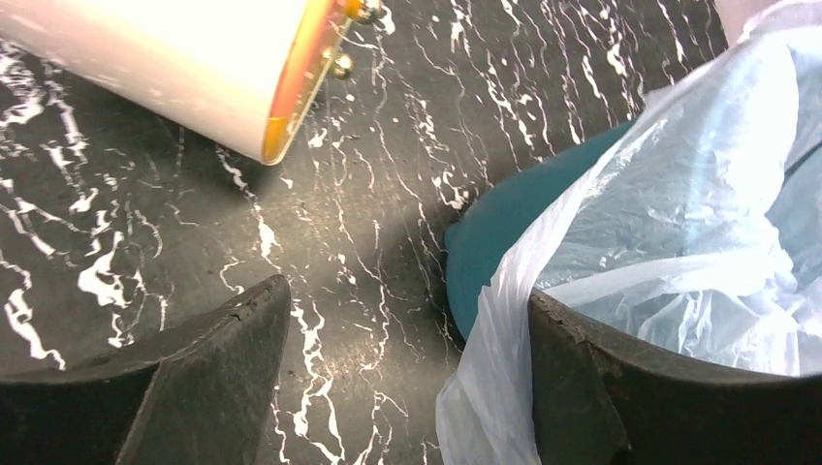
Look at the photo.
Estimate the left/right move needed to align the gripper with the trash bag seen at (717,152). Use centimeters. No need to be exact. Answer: Right 13 cm
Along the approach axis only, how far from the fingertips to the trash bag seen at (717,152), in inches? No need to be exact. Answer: 2 in
